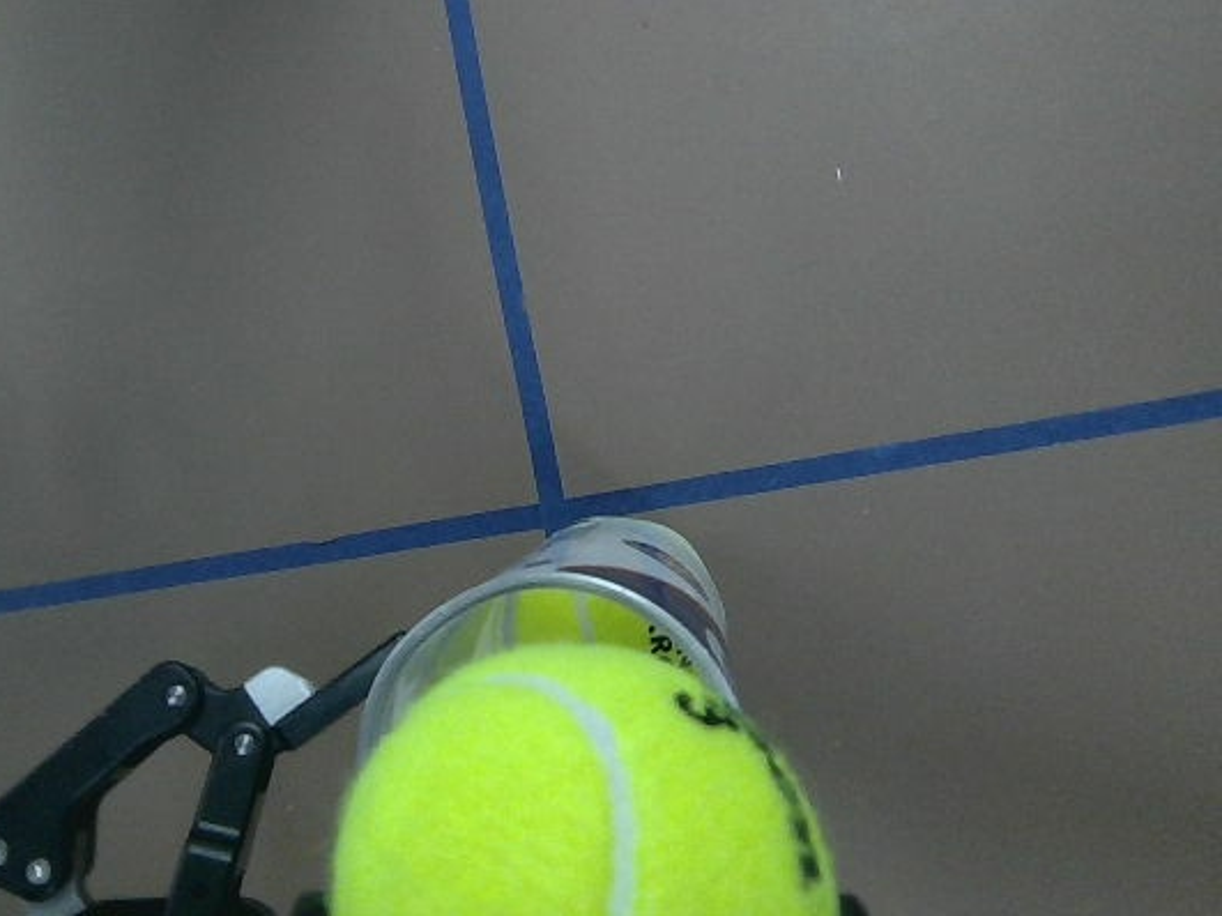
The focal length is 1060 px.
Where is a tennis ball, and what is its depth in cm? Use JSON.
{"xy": [569, 779], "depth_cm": 13.0}
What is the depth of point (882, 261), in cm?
40.5
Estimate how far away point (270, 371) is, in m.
0.447
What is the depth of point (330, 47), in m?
0.455
